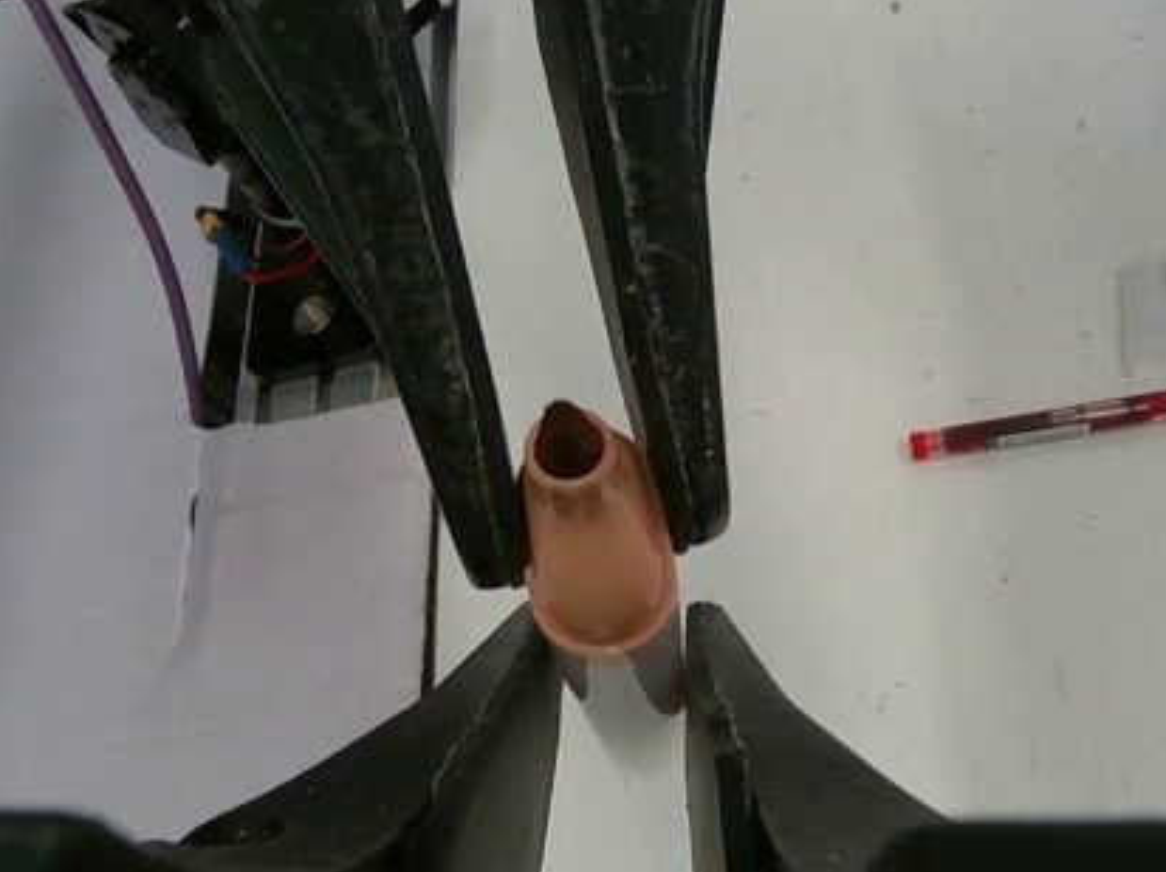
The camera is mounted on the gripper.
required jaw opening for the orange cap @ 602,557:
0.013 meters
